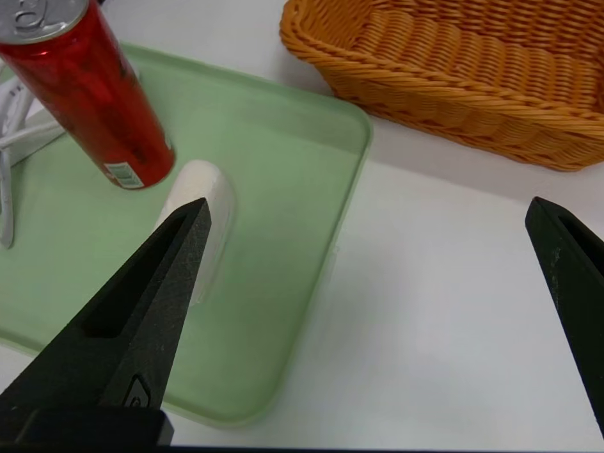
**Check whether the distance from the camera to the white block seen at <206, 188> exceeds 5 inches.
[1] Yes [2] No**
1

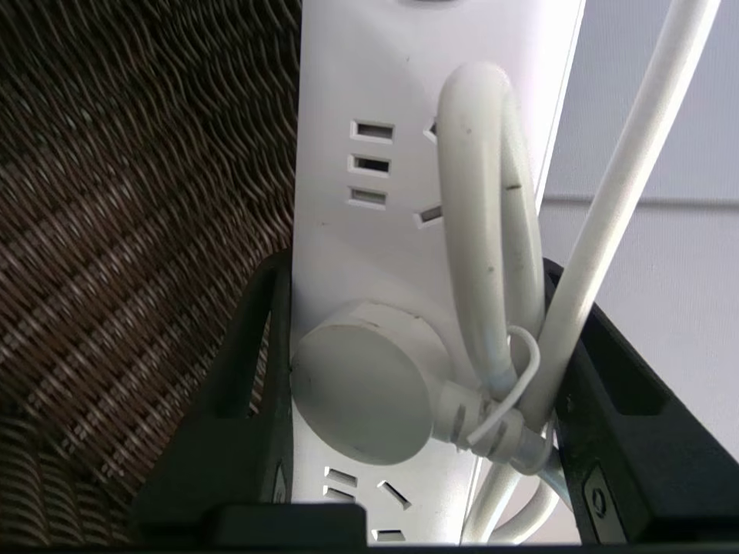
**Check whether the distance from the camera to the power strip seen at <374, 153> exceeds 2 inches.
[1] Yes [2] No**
1

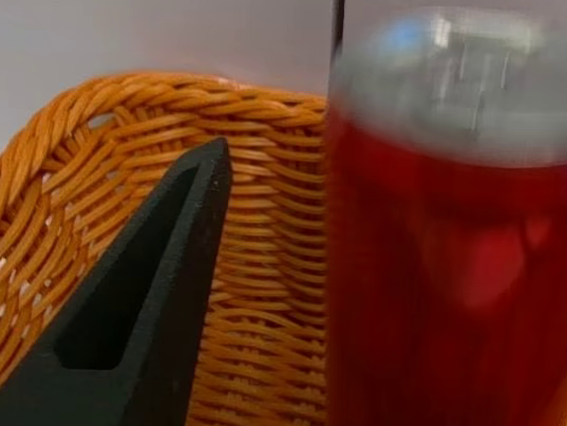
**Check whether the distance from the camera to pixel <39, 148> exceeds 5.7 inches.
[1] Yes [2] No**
1

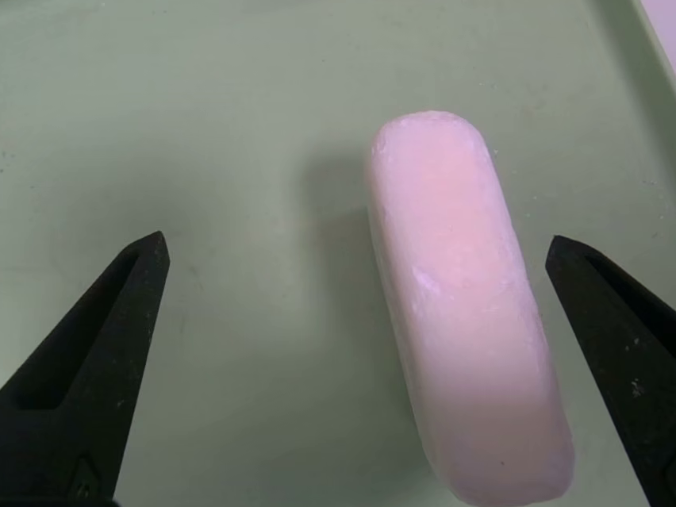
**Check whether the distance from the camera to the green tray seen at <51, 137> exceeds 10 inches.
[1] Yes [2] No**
2

